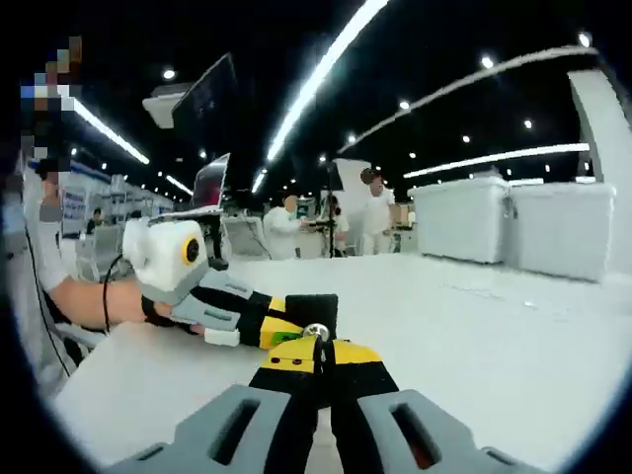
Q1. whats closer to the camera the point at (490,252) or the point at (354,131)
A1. The point at (490,252).

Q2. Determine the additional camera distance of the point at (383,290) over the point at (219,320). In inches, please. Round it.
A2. 9 inches.

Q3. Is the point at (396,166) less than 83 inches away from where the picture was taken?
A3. No.

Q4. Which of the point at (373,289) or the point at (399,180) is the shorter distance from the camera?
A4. The point at (373,289).

